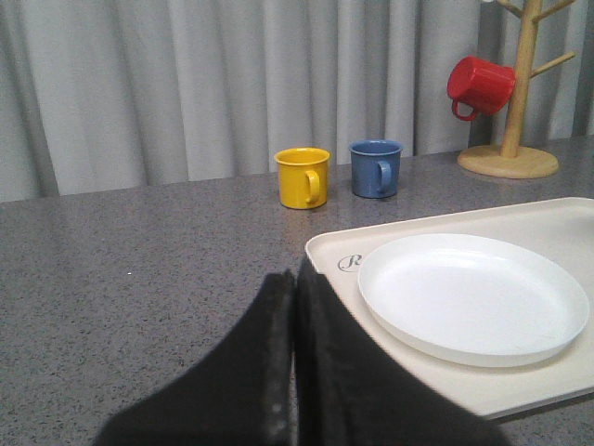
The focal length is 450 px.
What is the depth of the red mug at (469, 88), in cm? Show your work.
Physical span: about 9.5 cm
Endpoints: (448, 82), (508, 100)
Apparent span = sqrt((508 - 448)^2 + (100 - 82)^2) = 63 px
Distance = focal length * physical span / apparent span = 450 * 9.5 / 63 = 67.9 cm
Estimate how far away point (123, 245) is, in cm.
55.5
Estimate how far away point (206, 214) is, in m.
0.635
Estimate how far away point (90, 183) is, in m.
0.739
